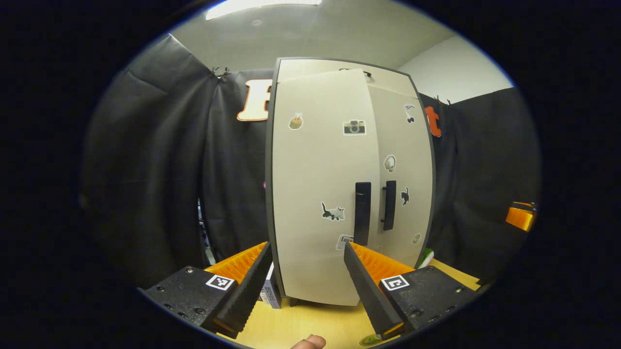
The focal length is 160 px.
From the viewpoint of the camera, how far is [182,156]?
1.547 feet

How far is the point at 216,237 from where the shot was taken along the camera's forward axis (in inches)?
24.74

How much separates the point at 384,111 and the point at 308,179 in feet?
1.04

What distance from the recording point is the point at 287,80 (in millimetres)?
377

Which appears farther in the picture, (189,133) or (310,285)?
(189,133)

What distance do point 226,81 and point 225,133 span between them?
40.8 cm

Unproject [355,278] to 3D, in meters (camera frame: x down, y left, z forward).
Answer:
(0.092, -0.037, 0.094)

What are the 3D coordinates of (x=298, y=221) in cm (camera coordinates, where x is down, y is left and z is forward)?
(12.0, 2.6, 35.2)

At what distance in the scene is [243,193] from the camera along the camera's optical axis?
0.69 metres

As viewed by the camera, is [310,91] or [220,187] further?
[220,187]

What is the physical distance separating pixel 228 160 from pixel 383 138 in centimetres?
66.5

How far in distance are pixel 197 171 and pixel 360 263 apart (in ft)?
2.41

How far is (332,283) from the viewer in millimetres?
352

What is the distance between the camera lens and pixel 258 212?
0.70 metres

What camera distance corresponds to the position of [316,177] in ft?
1.16

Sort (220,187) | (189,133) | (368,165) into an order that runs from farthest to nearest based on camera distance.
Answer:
(220,187) → (189,133) → (368,165)

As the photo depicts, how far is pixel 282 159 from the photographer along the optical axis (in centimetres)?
35.7

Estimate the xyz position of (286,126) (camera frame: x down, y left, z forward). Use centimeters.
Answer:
(-14.1, 5.6, 36.0)

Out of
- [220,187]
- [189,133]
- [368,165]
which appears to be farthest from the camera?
[220,187]

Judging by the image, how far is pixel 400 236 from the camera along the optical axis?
37.3cm

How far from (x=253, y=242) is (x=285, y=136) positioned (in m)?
0.64

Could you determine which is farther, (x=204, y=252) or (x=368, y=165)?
(x=204, y=252)

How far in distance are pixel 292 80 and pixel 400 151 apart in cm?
38.8
